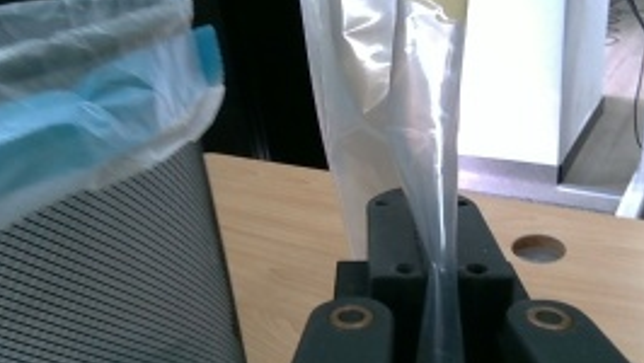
Input: Compute the norm of the vector from the bin seen at 30,252 to pixel 13,151. In m, please.
Output: 0.06
Input: What is the distance between the camera and the bin seen at 30,252 (m)?
Output: 0.19
Input: Is it the case that pixel 497,44 lies farther from the camera than pixel 541,233?
Output: Yes
